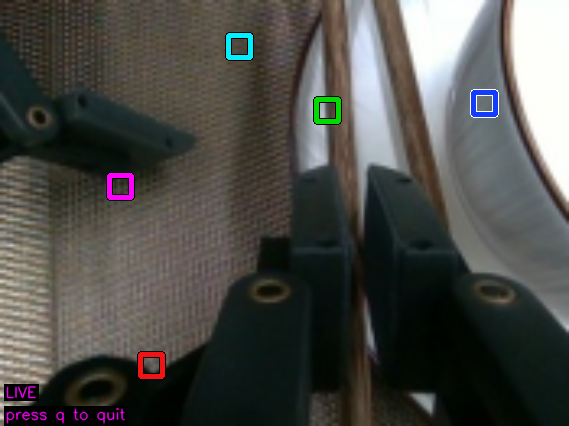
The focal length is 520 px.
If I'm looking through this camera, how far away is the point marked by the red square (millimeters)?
143

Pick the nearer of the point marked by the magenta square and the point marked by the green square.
point marked by the green square

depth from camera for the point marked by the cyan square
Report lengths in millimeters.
178

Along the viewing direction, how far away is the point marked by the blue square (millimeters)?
109

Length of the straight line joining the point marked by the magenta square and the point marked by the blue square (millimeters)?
105

